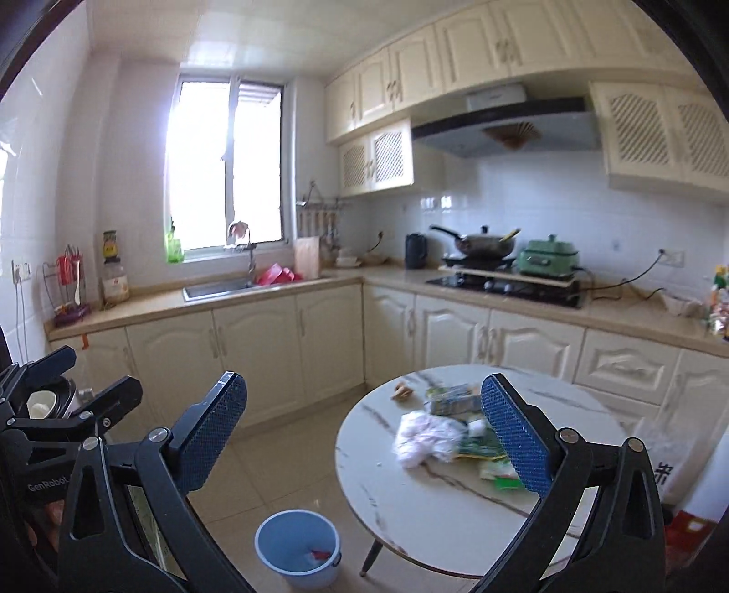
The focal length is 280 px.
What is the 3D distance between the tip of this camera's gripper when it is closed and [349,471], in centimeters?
34.6

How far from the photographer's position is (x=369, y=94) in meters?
1.560

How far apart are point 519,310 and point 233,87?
2385mm

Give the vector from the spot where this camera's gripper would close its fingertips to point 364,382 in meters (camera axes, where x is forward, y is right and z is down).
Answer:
(1.753, 0.021, 0.579)

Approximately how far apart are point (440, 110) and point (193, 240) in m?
1.782

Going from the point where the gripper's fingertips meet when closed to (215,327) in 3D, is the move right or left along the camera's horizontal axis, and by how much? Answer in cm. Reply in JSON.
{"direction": "left", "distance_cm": 67.8}

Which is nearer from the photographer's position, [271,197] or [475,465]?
[475,465]

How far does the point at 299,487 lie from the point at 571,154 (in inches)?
84.75

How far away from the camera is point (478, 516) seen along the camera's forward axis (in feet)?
0.866

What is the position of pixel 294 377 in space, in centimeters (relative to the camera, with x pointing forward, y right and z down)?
(151.8, -37.8, 47.6)

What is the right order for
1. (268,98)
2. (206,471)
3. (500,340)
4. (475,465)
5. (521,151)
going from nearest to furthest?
(206,471), (475,465), (500,340), (521,151), (268,98)

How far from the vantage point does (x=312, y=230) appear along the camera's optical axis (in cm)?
209.6

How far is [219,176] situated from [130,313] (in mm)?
1205

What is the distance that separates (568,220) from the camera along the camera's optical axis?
1.160 metres

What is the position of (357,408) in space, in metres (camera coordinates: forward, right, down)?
(0.549, -0.007, 0.237)

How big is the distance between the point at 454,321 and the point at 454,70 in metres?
1.261

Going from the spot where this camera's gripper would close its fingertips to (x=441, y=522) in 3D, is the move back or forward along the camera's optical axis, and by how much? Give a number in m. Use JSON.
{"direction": "forward", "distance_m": 0.138}

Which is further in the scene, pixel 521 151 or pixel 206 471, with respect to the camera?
pixel 521 151

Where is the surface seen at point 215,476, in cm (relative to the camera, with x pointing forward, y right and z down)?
(103.4, -71.6, 89.8)

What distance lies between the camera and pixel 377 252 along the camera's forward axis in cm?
237.4

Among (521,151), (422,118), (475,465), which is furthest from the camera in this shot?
(422,118)

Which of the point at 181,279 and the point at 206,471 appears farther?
the point at 181,279

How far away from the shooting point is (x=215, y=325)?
3.862 ft

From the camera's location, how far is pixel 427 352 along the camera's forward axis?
1.383 m

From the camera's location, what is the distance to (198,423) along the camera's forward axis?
71mm

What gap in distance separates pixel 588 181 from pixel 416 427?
1473mm

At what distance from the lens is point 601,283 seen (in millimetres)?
1059
